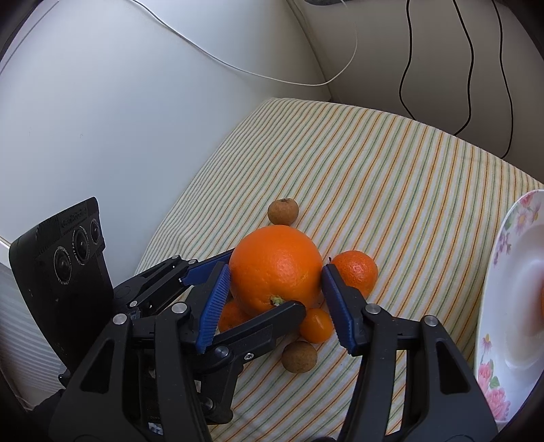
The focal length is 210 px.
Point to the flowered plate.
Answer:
(503, 258)

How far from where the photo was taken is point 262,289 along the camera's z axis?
0.108 meters

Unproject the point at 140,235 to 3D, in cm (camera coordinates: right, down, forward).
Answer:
(-20.9, 3.2, 28.1)

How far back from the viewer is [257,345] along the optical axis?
0.081 meters

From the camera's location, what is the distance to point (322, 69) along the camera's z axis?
0.369 m

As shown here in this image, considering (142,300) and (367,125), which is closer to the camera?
(142,300)

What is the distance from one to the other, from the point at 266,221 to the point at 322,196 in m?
0.057

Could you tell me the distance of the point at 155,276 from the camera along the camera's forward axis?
145mm

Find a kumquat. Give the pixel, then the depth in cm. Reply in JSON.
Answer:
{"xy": [316, 324], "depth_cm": 12.2}

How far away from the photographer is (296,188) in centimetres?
19.9

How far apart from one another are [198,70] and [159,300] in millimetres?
287

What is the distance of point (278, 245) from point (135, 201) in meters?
0.247

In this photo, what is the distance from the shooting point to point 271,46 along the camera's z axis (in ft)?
0.907

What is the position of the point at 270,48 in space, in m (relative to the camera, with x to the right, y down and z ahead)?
(-0.004, -0.289, 0.279)

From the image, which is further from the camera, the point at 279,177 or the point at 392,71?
the point at 392,71

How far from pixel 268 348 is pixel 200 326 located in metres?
0.036

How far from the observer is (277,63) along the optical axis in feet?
0.997

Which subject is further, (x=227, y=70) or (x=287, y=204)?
(x=227, y=70)

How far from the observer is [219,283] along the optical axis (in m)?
0.097
